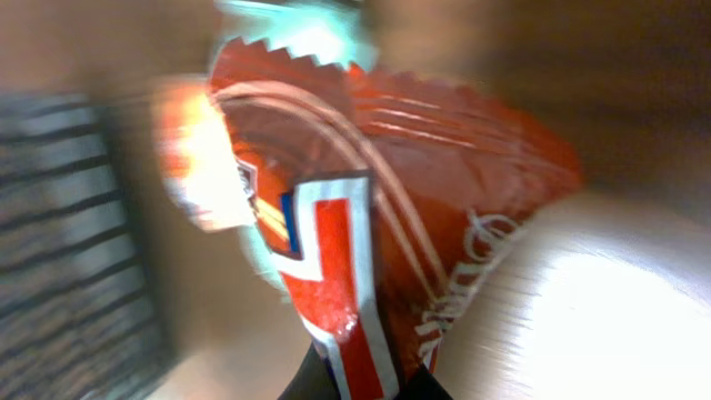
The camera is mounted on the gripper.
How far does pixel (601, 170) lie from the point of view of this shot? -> 9.6cm
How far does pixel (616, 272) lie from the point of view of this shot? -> 10.0cm
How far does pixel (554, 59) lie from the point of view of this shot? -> 9.7cm
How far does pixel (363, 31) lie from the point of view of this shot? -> 14.3cm
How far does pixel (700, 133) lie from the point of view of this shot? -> 8.0cm
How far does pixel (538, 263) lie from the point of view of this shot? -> 11.6cm
